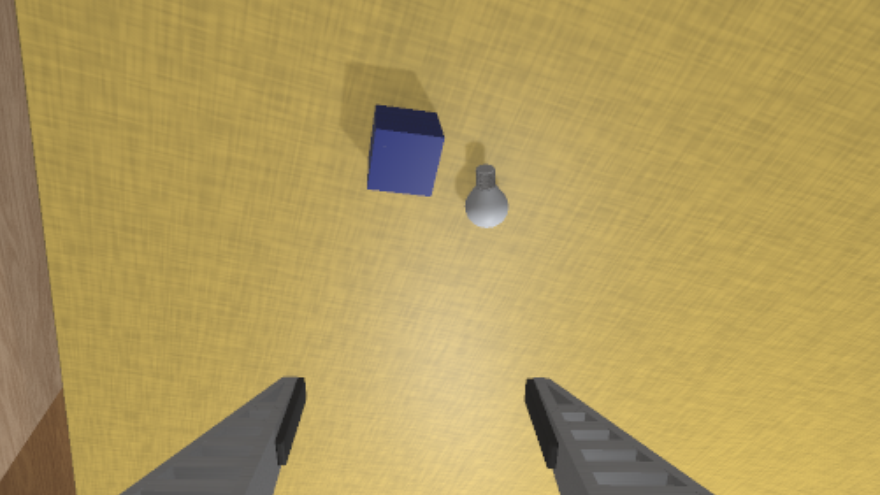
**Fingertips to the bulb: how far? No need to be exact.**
roughly 0.18 m

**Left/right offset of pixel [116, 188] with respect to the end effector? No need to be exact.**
left by 0.19 m

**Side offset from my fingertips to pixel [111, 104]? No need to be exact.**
left by 0.17 m

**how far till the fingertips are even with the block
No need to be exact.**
roughly 0.14 m

